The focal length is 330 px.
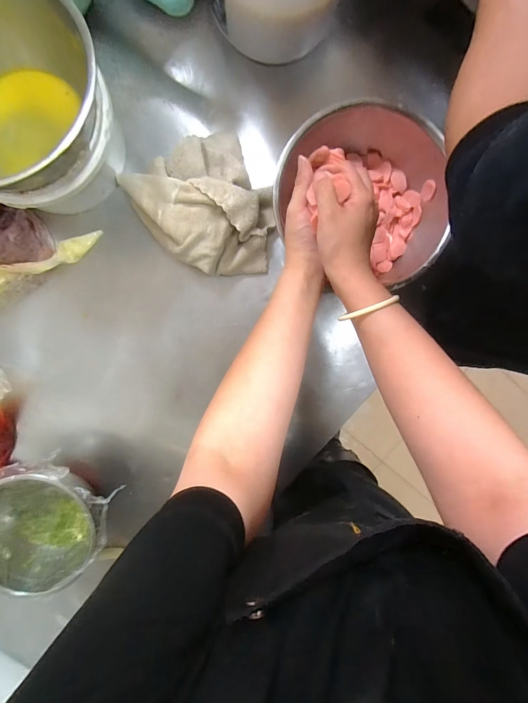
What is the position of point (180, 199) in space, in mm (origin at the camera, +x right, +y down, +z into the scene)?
(-108, -196, 431)

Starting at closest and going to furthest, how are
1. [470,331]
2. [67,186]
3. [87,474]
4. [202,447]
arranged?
[202,447] → [67,186] → [470,331] → [87,474]

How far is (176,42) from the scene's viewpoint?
1.578 feet

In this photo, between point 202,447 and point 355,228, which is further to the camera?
point 355,228

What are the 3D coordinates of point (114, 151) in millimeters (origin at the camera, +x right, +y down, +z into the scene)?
(-215, -288, 481)

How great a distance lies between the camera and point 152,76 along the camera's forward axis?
48.3 centimetres

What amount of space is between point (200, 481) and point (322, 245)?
0.811 ft

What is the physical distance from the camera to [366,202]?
0.328m

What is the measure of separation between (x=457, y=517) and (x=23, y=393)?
0.611 metres

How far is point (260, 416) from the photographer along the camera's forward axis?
0.963 ft

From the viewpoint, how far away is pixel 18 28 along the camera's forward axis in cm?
36.5

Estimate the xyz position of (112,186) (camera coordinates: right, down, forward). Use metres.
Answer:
(-0.218, -0.238, 0.481)

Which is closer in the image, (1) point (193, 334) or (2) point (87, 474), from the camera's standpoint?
(1) point (193, 334)

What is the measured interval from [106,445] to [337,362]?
1.401ft

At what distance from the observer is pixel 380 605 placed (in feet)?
0.610

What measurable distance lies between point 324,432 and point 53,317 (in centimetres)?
46.0

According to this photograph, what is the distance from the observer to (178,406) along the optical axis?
54.4 cm

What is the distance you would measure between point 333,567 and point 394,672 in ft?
0.180

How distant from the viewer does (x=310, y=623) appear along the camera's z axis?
0.577 ft

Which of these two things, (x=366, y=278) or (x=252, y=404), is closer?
(x=252, y=404)

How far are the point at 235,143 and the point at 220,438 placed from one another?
42.4 cm

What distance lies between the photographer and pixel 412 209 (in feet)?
1.547

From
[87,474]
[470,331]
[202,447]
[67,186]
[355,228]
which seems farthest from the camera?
[87,474]
